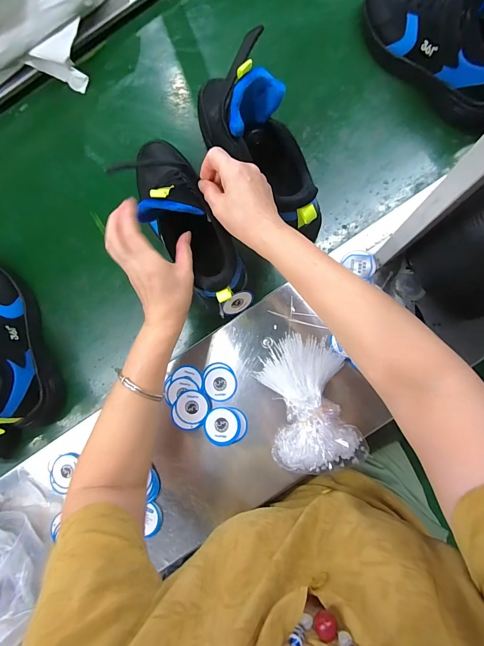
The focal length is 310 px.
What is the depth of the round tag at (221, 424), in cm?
42.8
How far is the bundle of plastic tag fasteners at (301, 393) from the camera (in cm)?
41.8
